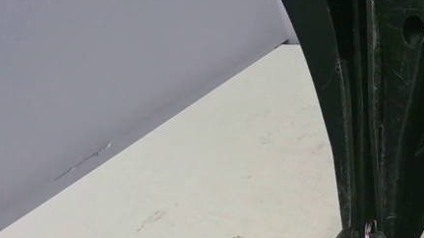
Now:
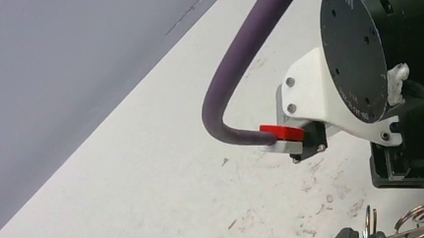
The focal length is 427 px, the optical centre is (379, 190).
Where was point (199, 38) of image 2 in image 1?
[93, 185]
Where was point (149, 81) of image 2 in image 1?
[15, 228]
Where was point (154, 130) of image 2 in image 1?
out of view
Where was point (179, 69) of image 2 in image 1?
[59, 217]
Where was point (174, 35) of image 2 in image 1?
[66, 180]
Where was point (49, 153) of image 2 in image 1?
out of view
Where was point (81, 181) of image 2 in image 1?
out of view
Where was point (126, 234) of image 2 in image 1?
out of view
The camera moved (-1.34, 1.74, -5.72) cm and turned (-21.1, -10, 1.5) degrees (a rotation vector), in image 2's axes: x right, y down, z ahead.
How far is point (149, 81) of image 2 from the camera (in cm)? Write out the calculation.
Match in image 1: (15, 228)
Lens distortion: too large to triangulate
Depth ≈ 65.5 cm
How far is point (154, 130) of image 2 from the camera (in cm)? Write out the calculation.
Match in image 1: out of view, so can't triangulate
Depth ≈ 58.3 cm
